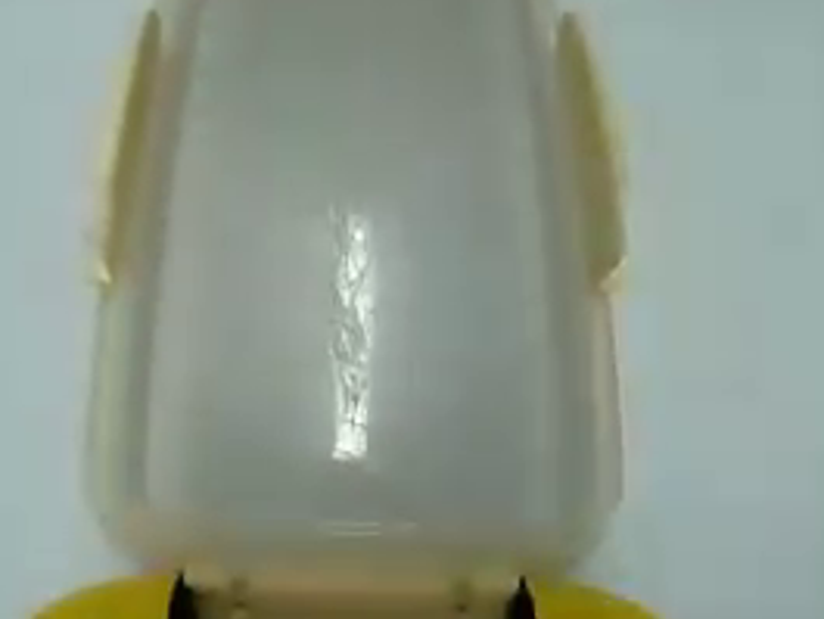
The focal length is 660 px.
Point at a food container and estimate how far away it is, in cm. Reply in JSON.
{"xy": [356, 424], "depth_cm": 12.4}
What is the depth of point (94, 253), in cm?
14.4
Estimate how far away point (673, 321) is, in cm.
14.2
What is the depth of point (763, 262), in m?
0.147
